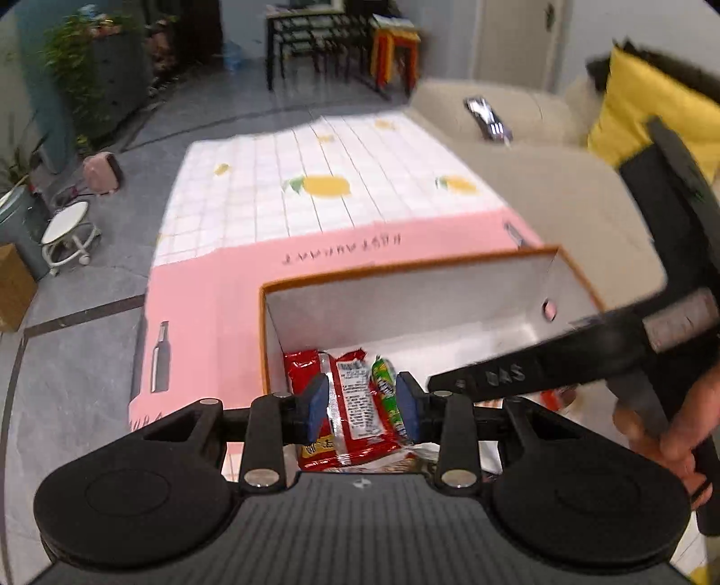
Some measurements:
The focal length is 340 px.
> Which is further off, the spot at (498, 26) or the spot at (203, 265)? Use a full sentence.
Of the spot at (498, 26) and the spot at (203, 265), the one sitting further away is the spot at (498, 26).
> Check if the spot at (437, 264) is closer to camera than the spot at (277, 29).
yes
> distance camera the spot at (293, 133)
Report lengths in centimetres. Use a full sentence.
Measured from the camera, the spot at (293, 133) is 72.7 centimetres away.
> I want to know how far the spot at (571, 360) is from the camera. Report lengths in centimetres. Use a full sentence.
Along the camera's viewing axis, the spot at (571, 360) is 8.9 centimetres out.
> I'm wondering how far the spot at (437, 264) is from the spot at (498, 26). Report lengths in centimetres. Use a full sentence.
The spot at (498, 26) and the spot at (437, 264) are 256.9 centimetres apart.
